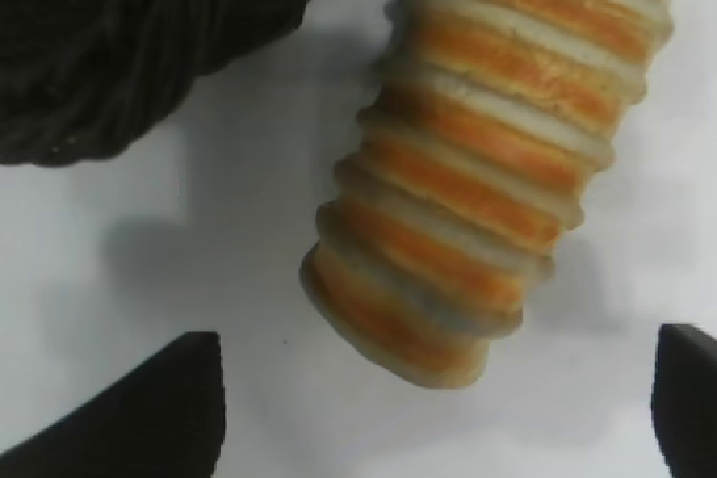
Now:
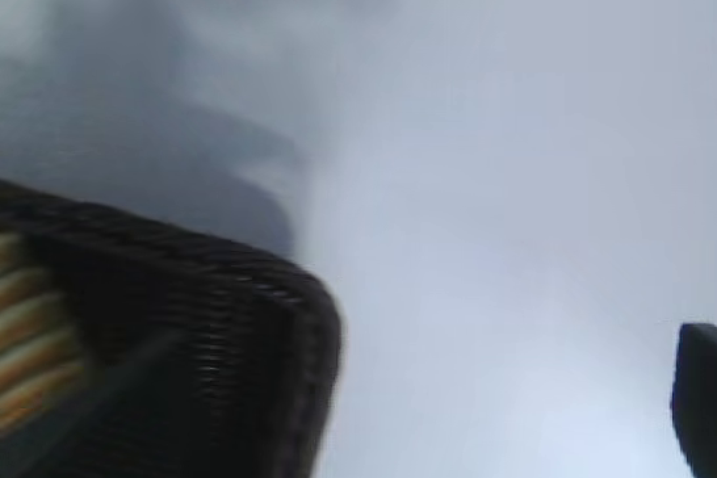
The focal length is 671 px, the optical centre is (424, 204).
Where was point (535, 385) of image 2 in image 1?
out of view
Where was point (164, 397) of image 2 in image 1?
on the gripper
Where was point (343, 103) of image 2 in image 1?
out of view
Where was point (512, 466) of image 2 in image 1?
out of view
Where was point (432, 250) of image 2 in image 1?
out of view
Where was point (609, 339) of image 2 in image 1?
out of view
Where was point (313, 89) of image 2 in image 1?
out of view
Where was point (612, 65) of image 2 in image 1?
out of view
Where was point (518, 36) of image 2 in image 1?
out of view
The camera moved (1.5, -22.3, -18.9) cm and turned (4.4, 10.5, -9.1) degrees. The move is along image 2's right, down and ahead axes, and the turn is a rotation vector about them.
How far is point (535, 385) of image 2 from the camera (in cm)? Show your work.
Match in image 1: out of view, so can't triangulate
Estimated depth ≈ 38.4 cm
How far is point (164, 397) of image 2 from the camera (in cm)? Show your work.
Match in image 1: it moves with the camera, so can't triangulate
Estimated depth ≈ 10.9 cm
